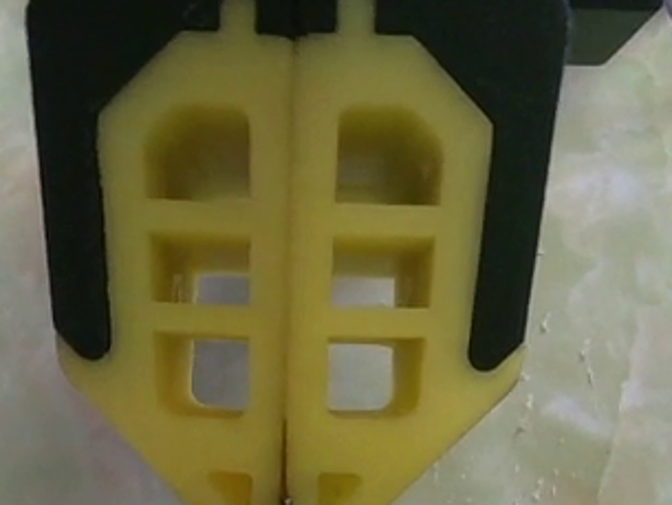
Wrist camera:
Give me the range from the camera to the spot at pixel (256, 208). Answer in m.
The spot at pixel (256, 208) is at a depth of 0.09 m.
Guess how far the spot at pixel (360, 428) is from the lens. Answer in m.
The distance between the lens and the spot at pixel (360, 428) is 0.09 m.
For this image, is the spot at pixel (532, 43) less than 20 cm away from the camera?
Yes
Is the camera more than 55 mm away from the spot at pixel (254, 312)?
Yes
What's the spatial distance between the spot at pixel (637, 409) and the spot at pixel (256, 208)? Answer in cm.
The segment joining the spot at pixel (637, 409) and the spot at pixel (256, 208) has a length of 24 cm.
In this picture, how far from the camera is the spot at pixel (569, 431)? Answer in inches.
From the lens, the spot at pixel (569, 431) is about 12 in away.
